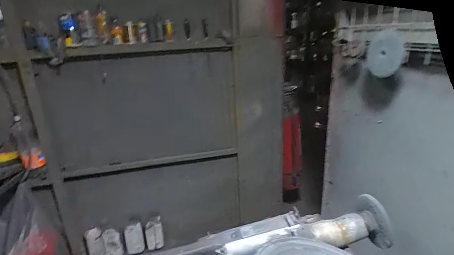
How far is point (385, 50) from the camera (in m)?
0.710
